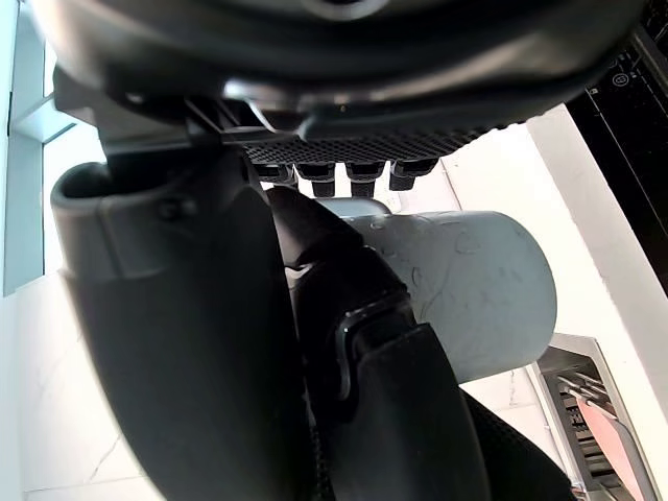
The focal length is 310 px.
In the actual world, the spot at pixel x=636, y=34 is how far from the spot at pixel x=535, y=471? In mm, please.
499 mm.
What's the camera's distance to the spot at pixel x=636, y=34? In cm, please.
34.1 cm.
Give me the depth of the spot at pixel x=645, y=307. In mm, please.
262 mm.
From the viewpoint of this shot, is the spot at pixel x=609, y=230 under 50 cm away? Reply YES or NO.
YES.
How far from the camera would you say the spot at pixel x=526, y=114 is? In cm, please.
6.0 cm.
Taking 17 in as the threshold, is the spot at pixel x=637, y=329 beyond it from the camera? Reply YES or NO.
NO.
